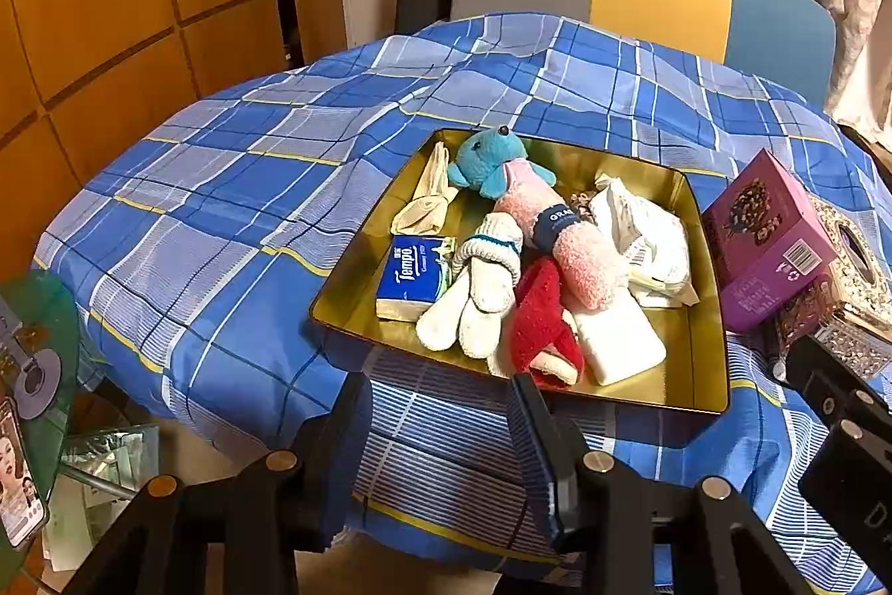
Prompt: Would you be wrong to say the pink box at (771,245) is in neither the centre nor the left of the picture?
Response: No.

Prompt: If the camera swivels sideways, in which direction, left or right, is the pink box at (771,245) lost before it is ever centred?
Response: Left.

